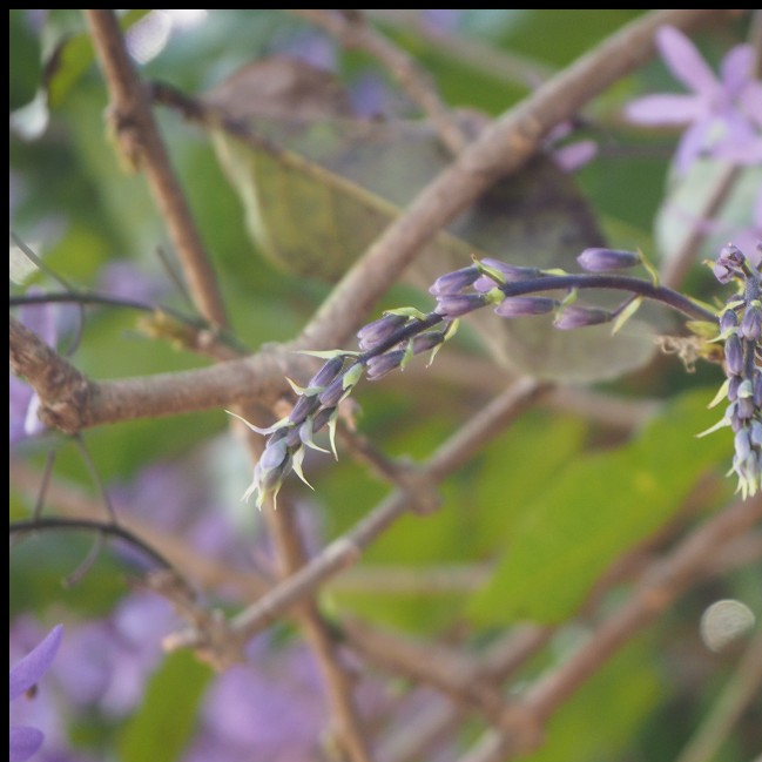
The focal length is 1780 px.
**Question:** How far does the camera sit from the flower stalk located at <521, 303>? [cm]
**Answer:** 37.8

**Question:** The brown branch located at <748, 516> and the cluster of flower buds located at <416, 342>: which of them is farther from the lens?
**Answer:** brown branch

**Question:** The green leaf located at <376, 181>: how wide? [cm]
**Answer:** 5.6

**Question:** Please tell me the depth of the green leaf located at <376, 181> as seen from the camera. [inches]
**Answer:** 19.6

